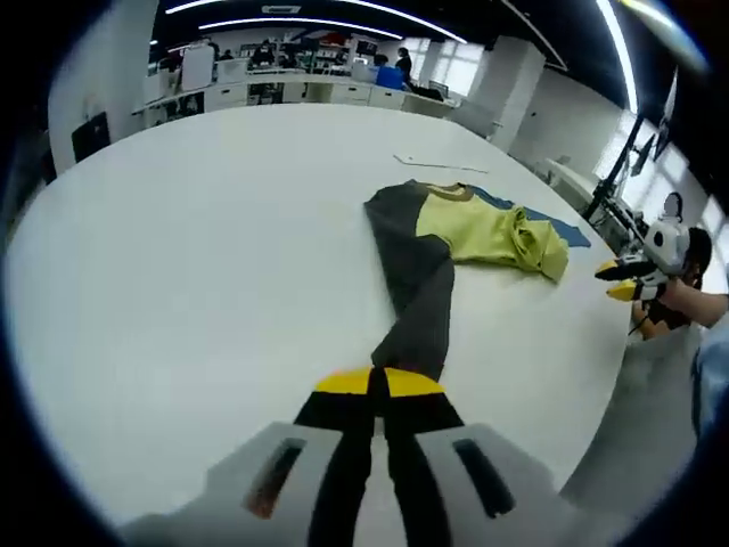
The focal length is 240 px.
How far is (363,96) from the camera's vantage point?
6.186 feet

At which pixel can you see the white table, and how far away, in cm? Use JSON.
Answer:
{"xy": [171, 262], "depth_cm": 20.4}

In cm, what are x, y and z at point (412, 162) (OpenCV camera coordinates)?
(8.2, -22.9, 47.5)

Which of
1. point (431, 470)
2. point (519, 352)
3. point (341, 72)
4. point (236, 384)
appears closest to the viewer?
point (431, 470)

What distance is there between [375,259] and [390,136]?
0.469m

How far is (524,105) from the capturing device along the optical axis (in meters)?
2.915

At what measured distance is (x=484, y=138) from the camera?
8.075ft

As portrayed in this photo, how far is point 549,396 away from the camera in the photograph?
0.184 m

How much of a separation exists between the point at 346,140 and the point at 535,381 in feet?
1.851

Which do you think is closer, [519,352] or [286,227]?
[519,352]

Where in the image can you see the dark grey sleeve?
(419,308)

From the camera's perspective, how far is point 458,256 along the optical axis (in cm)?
28.1

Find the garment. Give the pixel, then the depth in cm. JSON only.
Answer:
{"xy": [484, 234], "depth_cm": 30.8}

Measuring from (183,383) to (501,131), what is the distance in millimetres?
4650

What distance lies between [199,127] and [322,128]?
38.8 cm

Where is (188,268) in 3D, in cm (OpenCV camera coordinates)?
(-20.5, -0.1, 20.7)

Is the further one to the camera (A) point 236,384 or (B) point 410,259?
(B) point 410,259

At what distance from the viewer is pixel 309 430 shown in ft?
0.209

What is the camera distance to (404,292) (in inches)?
9.18

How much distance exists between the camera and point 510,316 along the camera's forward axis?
253 millimetres
